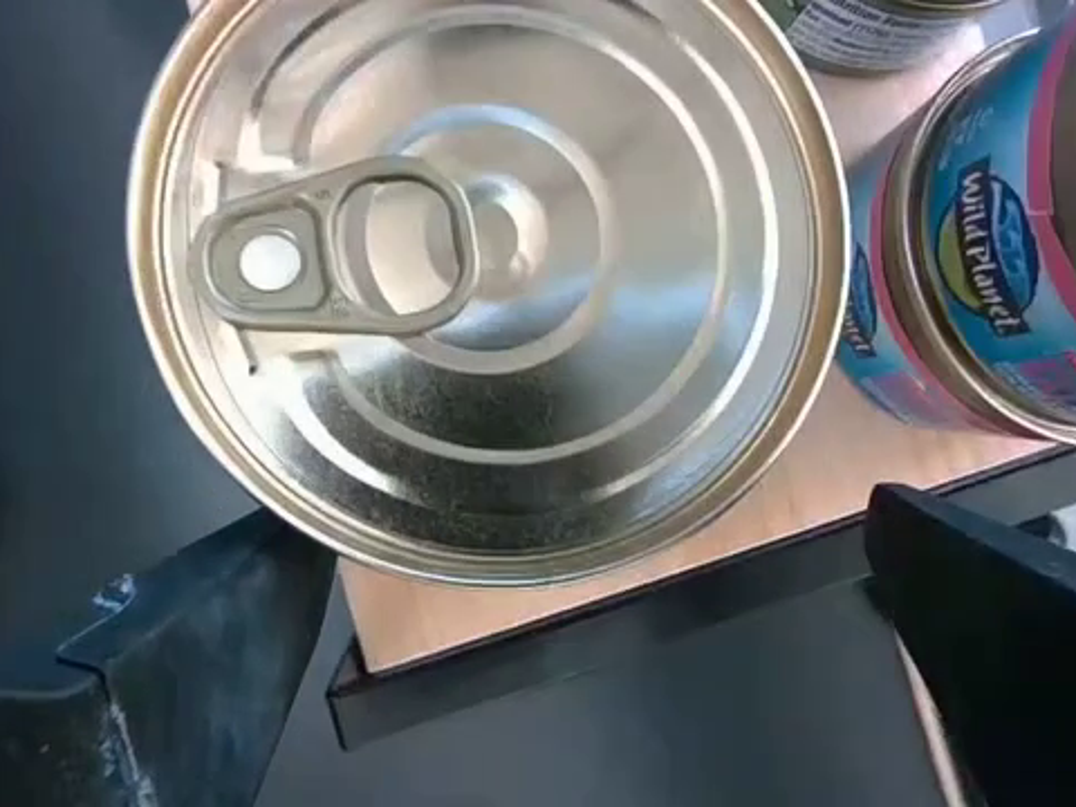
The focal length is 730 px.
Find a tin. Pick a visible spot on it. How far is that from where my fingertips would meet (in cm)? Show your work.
Where the fingertips would meet: at (622, 528), depth ≈ 10.9 cm
Tin: at (492, 202), depth ≈ 9.2 cm
Ahead = object depth - fingertip depth = 9.2 - 10.9 = -1.7 cm
Right of the fingertips ≈ -1.8 cm
Down from the fingertips ≈ -4.4 cm
Total distance = √(ahead² + right² + down²) = √((-1.7)² + (-1.8)² + (-4.4)²) = 5.0 cm
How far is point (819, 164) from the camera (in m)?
0.088
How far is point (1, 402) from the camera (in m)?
0.287
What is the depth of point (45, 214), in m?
0.293
